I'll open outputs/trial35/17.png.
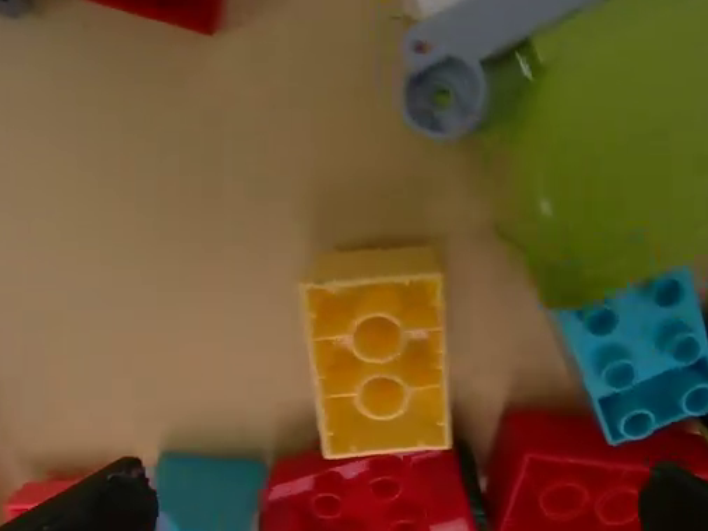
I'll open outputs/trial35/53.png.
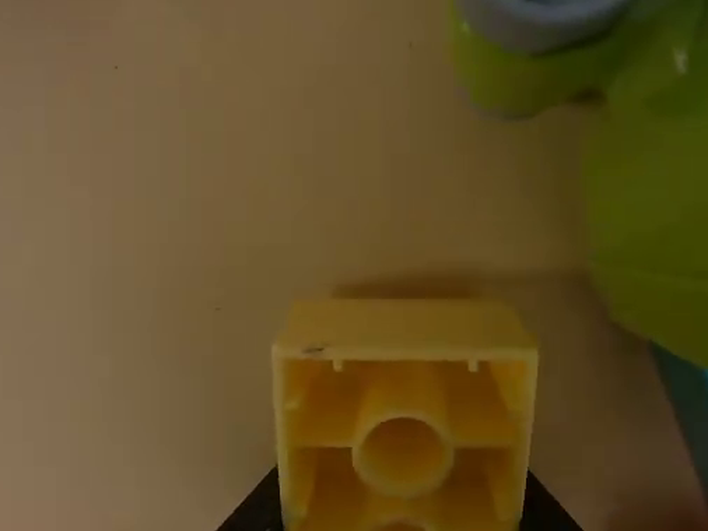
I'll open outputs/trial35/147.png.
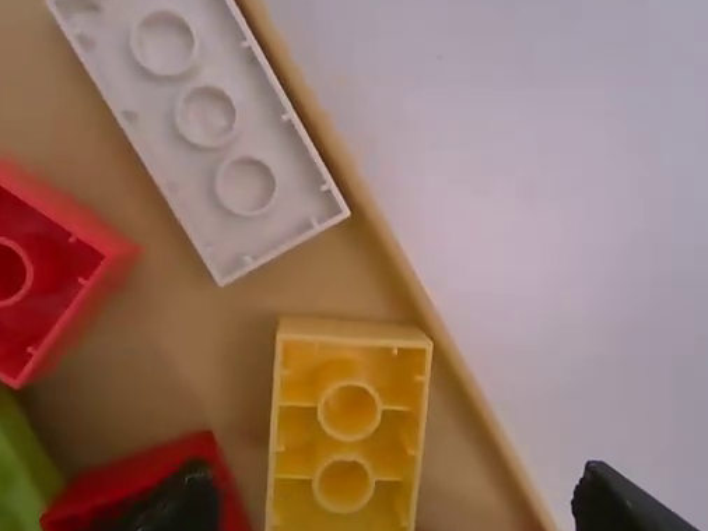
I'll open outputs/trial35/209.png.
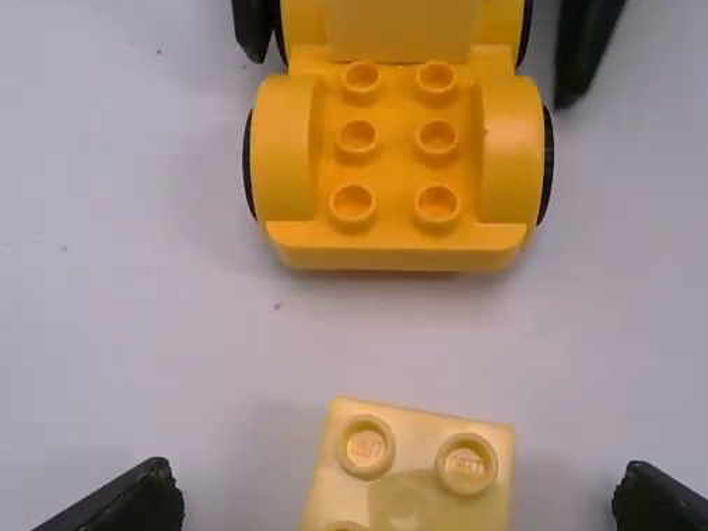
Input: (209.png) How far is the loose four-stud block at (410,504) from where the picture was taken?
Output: 8.4 centimeters.
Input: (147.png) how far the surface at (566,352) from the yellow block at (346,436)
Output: Around 6.8 centimeters, point to point.
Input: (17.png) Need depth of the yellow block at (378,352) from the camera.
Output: 13.0 centimeters.
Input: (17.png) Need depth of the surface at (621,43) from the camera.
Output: About 7.7 centimeters.
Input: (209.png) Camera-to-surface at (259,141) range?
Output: The depth is 10.7 centimeters.
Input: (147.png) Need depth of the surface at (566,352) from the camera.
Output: Maybe 14.1 centimeters.
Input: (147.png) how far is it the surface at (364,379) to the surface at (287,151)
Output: I'd say 5.1 centimeters.
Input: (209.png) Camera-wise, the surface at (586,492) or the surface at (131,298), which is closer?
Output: It looks like the surface at (586,492) is nearer.
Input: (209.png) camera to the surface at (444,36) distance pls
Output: The surface at (444,36) sits about 11.8 centimeters away.
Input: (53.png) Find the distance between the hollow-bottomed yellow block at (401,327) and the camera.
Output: The depth is 7.2 centimeters.
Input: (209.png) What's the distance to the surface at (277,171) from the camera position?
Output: 10.7 centimeters or so.
